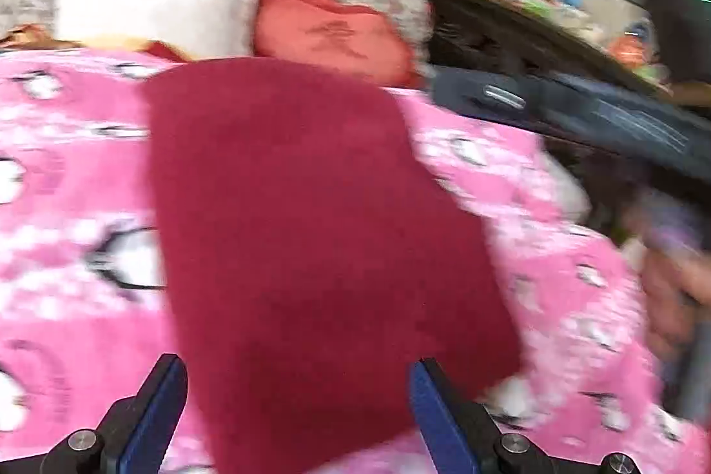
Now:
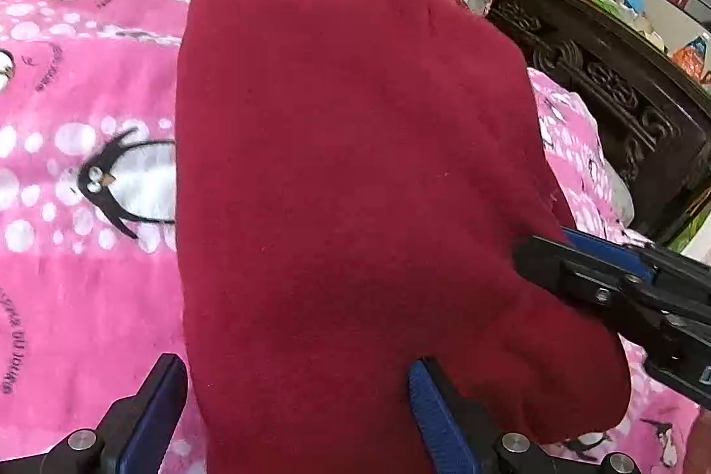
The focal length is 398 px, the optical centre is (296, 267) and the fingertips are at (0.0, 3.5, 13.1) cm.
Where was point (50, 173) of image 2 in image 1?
[67, 259]
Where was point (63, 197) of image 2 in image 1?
[80, 276]
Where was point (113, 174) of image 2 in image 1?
[115, 255]
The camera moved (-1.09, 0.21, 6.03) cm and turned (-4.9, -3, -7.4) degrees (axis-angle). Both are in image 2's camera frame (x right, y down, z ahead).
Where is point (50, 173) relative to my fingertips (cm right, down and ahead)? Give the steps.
In image 1: (67, 259)
Lens distortion: too large to triangulate
Depth: about 14.2 cm
Right of the camera: about -10.4 cm
Down from the camera: about -4.0 cm
From the fingertips = (right, down, depth) - fingertips = (-10.4, -4.0, 14.2) - (0.0, 3.5, 13.1) = (-10.4, -7.5, 1.1) cm
Would closing now pinch that exact spot? no
